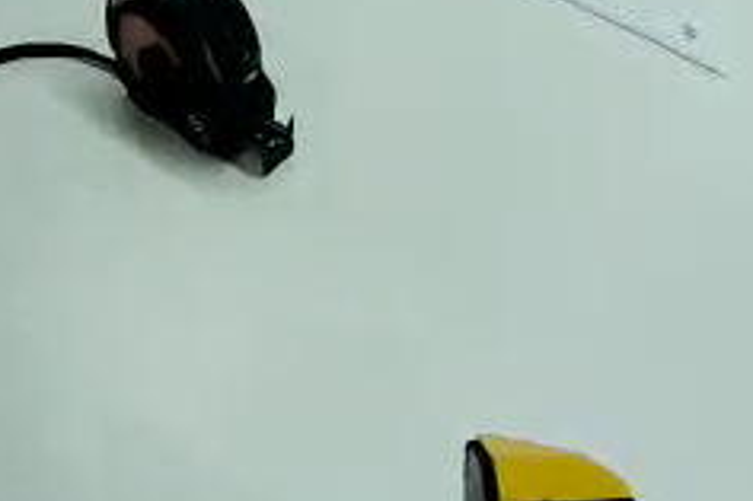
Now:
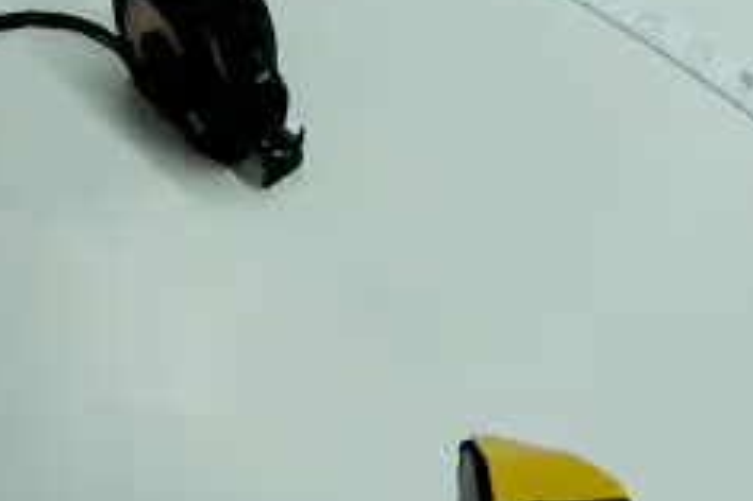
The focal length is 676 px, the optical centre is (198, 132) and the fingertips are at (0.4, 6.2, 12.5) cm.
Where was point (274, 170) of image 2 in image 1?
[270, 159]
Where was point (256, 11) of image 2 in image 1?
[240, 18]
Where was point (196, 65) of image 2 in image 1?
[192, 72]
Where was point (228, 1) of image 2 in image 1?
[214, 12]
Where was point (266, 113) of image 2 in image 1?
[257, 108]
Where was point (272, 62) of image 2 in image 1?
[258, 62]
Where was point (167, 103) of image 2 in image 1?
[164, 112]
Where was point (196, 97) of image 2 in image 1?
[194, 101]
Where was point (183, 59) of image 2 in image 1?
[179, 68]
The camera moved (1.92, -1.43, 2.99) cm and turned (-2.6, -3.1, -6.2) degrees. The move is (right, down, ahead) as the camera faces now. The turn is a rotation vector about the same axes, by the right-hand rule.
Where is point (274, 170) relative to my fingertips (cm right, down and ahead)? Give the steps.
Same point in image 1: (270, 159)
Lens distortion: small
Without the rotation = (270, 159) rotated by (2.6, 3.1, 6.2) degrees = (305, 138)
Parallax in y = 138 - 170 = -32 px
Pixels from centre = 138 - 132 = 6 px
Depth = (focal length * move down - pixels from centre * move ahead) / parallax = (676 * (-1.43) - 6 * 2.99) / (-32) = (-966.68 - 17.94) / (-32) = -984.62 / (-32) = 30.8 cm
Right of the camera = (x - centre x) * depth / focal length = (274 - 198) * 30.8 / 676 = 3.5 cm
Down from the camera = (y - centre y) * depth / focal length = (170 - 132) * 30.8 / 676 = 1.7 cm
From the fingertips = (right, down, depth) - fingertips = (3.5, 1.7, 30.8) - (0.4, 6.2, 12.5) = (3.1, -4.5, 18.3) cm
Between the fingers? no
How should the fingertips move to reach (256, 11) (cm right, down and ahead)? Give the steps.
Same point in image 1: (240, 18)
Lens distortion: small
Without the rotation = (240, 18) rotated by (2.6, 3.1, 6.2) degrees = (291, -7)
Parallax in x = 291 - 256 = 35 px
Pixels from centre = 291 - 198 = 93 px
Depth = (focal length * move right - pixels from centre * move ahead) / parallax = (676 * 1.92 - 93 * 2.99) / 35 = (1297.92 - 278.07) / 35 = 1019.85 / 35 = 29.1 cm
Right of the camera = (x - centre x) * depth / focal length = (256 - 198) * 29.1 / 676 = 2.5 cm
Down from the camera = (y - centre y) * depth / focal length = (11 - 132) * 29.1 / 676 = -5.2 cm
From the fingertips = (right, down, depth) - fingertips = (2.5, -5.2, 29.1) - (0.4, 6.2, 12.5) = (2.1, -11.4, 16.6) cm
Between the fingers? no
